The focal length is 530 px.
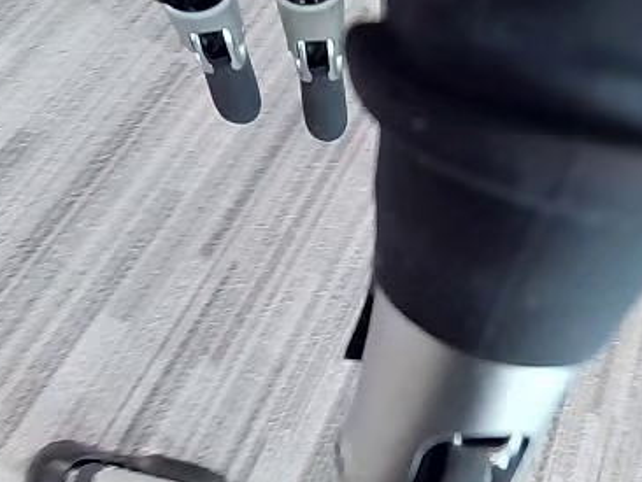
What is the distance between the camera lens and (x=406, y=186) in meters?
0.074

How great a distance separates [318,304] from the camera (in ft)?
1.992

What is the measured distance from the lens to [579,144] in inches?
2.29

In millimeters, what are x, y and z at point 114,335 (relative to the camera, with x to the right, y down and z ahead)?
(-196, 92, 546)

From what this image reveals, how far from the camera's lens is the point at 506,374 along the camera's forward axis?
90 millimetres

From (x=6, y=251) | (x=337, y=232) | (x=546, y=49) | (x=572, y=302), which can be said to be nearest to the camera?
(x=546, y=49)

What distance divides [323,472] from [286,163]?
345 mm

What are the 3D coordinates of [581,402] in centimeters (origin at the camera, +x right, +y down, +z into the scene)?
(35.1, 21.7, 68.5)

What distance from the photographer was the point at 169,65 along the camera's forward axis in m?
0.629

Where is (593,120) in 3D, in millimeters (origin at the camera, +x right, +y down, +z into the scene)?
(31, -14, 57)

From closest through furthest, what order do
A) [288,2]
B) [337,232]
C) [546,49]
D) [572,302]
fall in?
[546,49] → [572,302] → [288,2] → [337,232]

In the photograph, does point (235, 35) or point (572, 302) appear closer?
point (572, 302)

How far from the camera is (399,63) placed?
0.214 ft

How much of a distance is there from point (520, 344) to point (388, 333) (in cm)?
2.4

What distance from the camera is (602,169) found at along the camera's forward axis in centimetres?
5.9

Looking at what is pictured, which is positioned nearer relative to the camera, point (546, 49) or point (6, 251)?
point (546, 49)

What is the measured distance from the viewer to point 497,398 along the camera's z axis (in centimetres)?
9.4

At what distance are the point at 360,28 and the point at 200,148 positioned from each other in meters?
0.566

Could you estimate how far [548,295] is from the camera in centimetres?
7.6

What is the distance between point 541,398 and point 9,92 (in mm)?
624

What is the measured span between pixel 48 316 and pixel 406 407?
1.640 feet

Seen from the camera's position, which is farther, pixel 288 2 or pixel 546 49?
pixel 288 2
